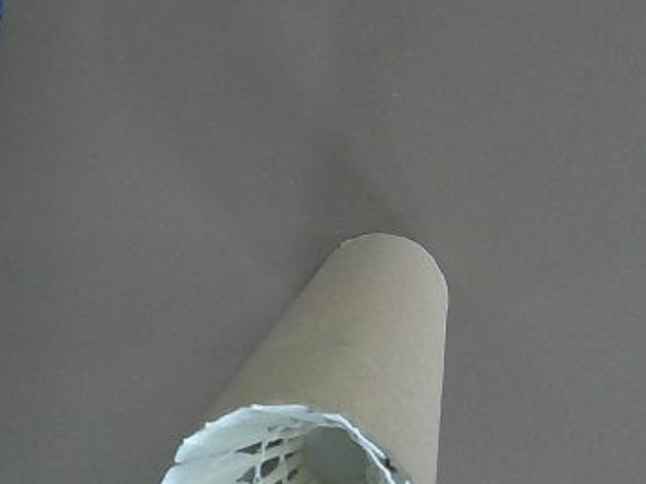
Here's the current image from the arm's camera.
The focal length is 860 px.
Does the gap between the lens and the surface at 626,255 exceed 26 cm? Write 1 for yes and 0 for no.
1
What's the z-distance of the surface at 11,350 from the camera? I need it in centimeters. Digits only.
46.9
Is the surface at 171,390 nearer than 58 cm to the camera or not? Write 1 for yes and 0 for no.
1
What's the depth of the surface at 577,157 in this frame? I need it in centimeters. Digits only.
40.3
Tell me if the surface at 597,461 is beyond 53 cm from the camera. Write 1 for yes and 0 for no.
0
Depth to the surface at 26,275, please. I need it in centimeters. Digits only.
46.0
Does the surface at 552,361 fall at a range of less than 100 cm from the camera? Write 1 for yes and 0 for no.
1
